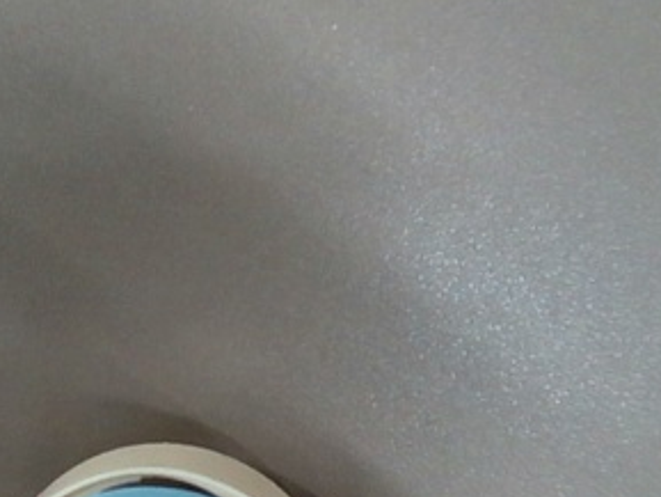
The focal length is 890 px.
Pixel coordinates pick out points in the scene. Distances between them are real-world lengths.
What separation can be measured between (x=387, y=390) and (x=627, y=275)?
0.048 m

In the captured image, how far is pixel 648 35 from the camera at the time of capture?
165 mm

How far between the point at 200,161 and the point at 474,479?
3.04 inches

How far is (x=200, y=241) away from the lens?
6.30 inches

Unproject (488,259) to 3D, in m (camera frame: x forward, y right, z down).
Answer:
(0.165, 0.028, 0.002)

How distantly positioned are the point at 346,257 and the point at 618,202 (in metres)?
0.049

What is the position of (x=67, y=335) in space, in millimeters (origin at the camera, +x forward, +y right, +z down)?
(159, -49, 16)

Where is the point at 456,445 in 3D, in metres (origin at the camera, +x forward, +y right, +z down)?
(0.165, 0.023, 0.037)

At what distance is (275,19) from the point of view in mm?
160

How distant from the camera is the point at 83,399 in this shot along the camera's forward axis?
0.159m

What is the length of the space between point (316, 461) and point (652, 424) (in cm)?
6.2

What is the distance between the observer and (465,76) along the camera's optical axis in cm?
16.3

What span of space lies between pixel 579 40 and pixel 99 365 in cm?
10.3

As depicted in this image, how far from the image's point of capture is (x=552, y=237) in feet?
0.543

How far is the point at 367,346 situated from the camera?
163mm

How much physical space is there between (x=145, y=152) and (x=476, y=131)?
59mm

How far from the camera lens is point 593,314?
0.546ft

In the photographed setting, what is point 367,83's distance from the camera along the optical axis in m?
0.162
